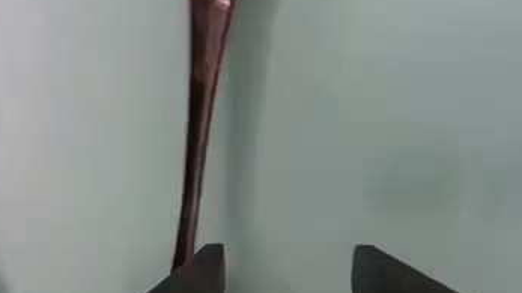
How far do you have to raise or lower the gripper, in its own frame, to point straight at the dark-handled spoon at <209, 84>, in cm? up by 3.7cm
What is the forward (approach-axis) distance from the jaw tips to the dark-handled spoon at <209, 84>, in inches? ~0.9in
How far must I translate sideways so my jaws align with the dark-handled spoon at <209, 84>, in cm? left by 1.9cm
